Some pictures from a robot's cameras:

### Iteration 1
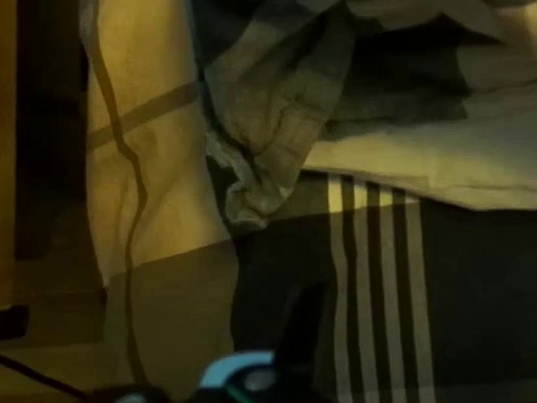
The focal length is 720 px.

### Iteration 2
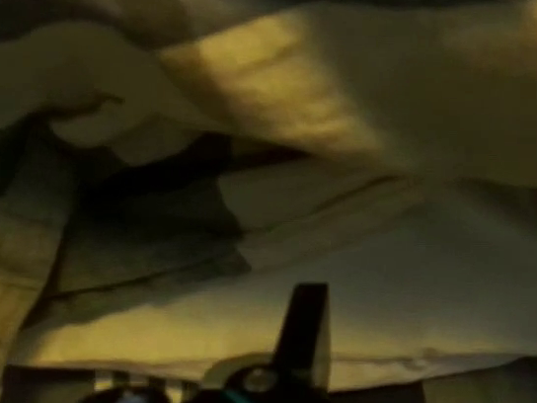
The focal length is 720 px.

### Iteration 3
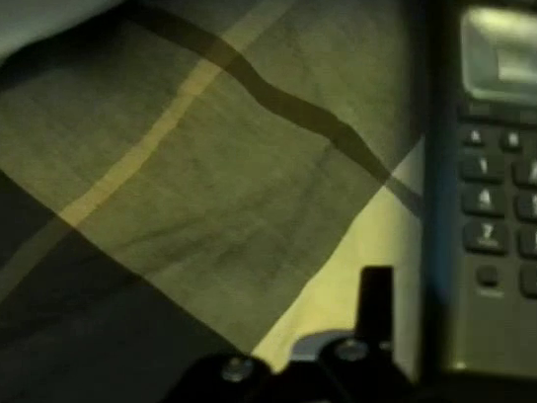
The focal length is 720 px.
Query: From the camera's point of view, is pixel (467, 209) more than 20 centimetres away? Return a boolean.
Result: False
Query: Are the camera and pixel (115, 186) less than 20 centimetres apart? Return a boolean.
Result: False
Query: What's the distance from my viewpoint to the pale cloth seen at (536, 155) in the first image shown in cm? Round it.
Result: The pale cloth seen at (536, 155) in the first image shown sits about 25 centimetres away.
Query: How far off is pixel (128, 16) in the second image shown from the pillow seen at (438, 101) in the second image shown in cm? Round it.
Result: Approximately 5 centimetres.
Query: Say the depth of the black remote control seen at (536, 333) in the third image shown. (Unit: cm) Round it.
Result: The black remote control seen at (536, 333) in the third image shown sits about 14 centimetres away.
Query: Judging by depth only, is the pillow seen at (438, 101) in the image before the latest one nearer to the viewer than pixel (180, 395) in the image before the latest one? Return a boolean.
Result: True
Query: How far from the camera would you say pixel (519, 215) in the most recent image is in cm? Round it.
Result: It's roughly 16 centimetres from the lens.
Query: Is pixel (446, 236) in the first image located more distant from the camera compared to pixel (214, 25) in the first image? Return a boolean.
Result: True
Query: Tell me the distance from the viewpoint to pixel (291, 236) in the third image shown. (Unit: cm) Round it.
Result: Roughly 25 centimetres from the viewpoint.
